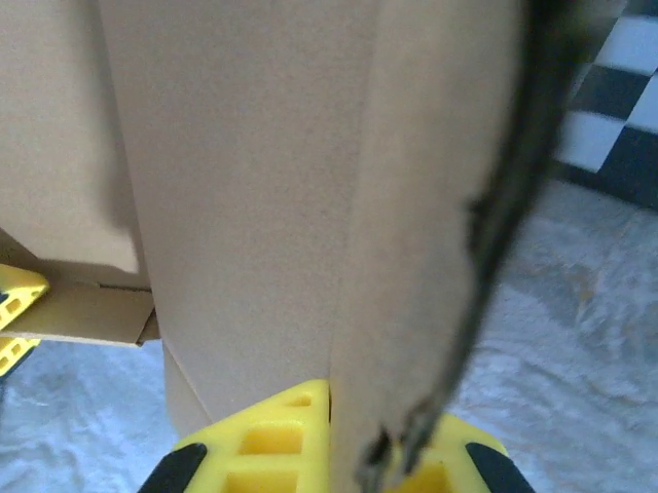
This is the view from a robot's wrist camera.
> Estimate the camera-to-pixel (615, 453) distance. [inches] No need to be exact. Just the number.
11
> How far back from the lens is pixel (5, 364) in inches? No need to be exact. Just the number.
10
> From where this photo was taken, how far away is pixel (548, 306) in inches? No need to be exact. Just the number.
13
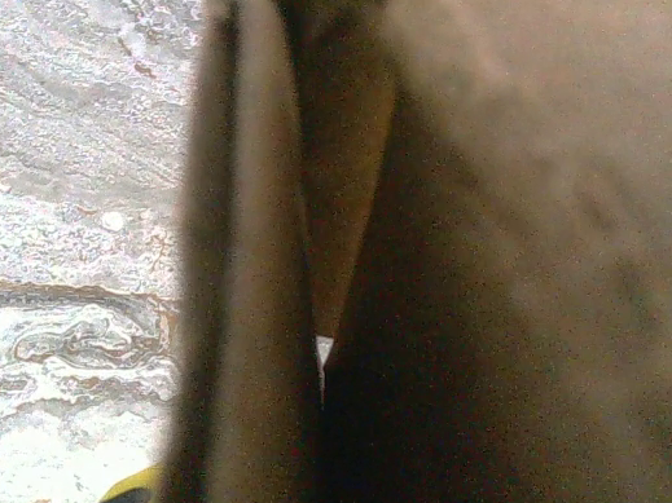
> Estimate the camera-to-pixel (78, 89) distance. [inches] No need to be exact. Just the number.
10
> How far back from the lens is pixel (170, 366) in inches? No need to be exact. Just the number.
11
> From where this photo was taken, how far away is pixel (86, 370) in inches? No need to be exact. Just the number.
10
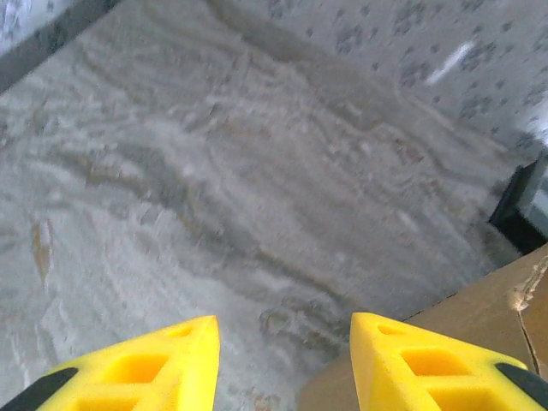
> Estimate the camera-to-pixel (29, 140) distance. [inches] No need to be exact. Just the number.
12
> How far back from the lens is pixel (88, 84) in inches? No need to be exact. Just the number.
14
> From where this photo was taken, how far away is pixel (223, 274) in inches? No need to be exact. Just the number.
12
